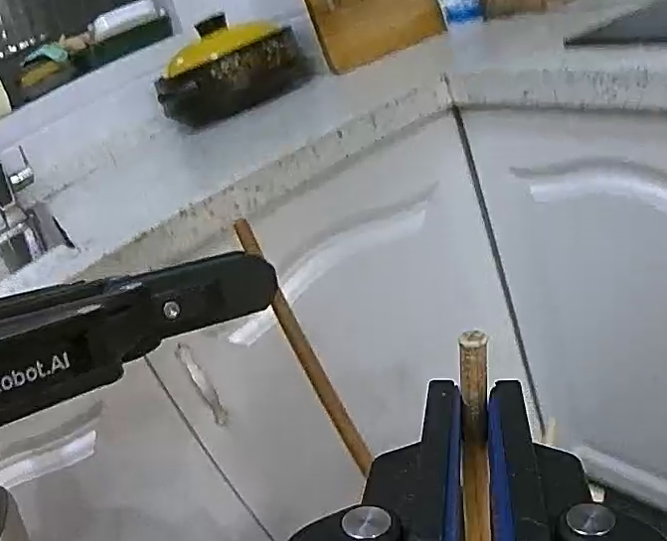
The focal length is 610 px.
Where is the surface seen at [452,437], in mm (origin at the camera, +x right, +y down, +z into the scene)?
(20, 29, 101)

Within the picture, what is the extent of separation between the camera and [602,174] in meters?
0.601

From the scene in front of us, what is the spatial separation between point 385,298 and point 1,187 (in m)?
0.611

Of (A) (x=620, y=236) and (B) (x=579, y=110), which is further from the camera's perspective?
(A) (x=620, y=236)

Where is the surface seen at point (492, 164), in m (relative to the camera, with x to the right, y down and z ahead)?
(0.197, -0.133, 0.738)

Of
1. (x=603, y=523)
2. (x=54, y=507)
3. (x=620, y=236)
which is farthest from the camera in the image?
(x=620, y=236)

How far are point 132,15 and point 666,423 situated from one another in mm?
1116

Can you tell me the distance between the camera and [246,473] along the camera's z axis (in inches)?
26.90

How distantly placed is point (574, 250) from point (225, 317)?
0.606 m

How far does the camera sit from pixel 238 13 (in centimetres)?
111.6

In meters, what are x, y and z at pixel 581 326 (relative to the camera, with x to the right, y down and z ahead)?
(0.326, 0.077, 0.764)

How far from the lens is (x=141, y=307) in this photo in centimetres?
15.6

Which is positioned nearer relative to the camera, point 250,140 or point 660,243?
point 660,243

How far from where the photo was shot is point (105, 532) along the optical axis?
1.969 feet

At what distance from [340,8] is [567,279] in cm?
55.4

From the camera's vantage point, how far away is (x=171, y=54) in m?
1.076

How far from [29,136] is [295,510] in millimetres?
754

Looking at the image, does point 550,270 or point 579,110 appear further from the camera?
point 550,270

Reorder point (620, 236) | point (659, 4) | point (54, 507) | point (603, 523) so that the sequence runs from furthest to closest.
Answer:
point (659, 4) → point (620, 236) → point (54, 507) → point (603, 523)

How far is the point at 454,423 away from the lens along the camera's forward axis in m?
0.105

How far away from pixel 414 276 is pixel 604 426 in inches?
15.41

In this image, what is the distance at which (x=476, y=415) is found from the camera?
11.2cm

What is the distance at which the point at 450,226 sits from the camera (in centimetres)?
78.1
